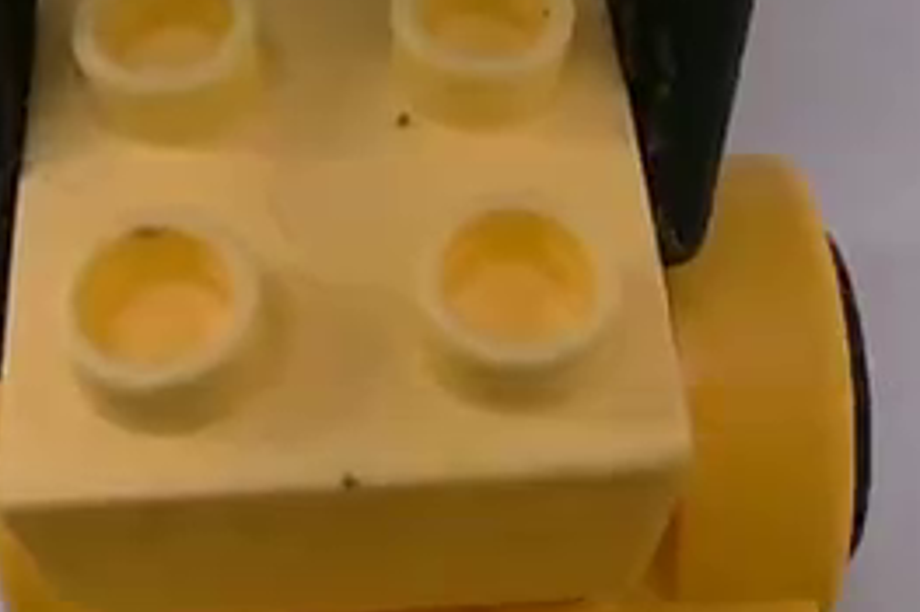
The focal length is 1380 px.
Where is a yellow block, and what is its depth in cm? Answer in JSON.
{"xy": [341, 361], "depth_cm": 6.5}
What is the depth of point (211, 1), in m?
0.073
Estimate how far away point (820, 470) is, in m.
0.084
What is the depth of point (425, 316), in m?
0.064
